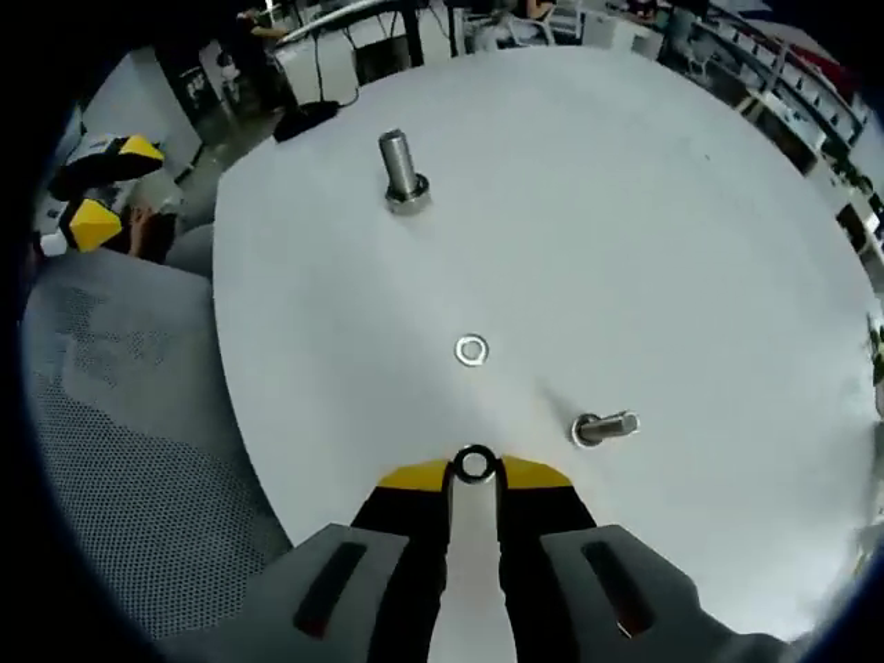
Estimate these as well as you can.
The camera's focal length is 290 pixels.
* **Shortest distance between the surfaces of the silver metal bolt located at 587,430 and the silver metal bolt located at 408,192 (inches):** 7.1
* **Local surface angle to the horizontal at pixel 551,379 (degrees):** 0
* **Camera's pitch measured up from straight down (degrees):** 23
